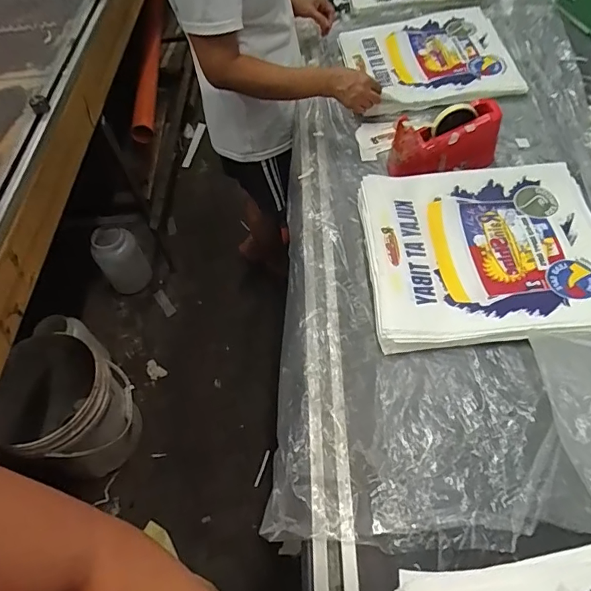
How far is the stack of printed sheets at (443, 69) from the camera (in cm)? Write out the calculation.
Edge pixels: (345, 65), (502, 41)
Physical span ≈ 37.3 cm
Apparent span = sqrt((502 - 345)^2 + (65 - 41)^2) = 159 px
Focal length ≈ 470 px
Depth = focal length * physical span / apparent span = 470 * 37.3 / 159 = 110.3 cm
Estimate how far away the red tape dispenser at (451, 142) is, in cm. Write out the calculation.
Edge pixels: (392, 141), (499, 130)
Physical span ≈ 20.0 cm
Apparent span = sqrt((499 - 392)^2 + (141 - 130)^2) = 108 px
Depth = focal length * physical span / apparent span = 470 * 20.0 / 108 = 87.0 cm
